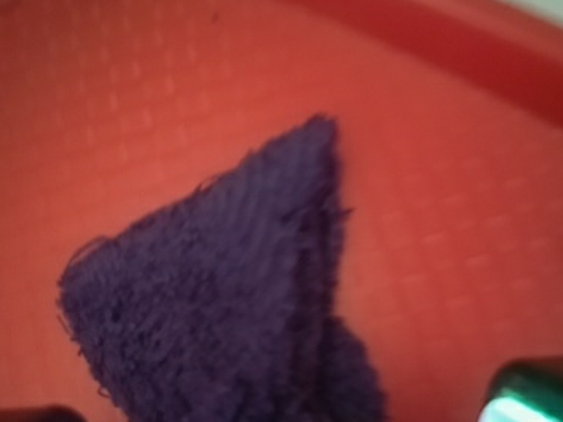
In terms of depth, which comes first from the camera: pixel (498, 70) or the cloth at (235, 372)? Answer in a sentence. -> That's the cloth at (235, 372).
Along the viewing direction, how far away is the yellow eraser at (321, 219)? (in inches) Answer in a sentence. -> This photo doesn't show any yellow eraser.
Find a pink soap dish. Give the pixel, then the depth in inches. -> The camera can't see the pink soap dish from here.
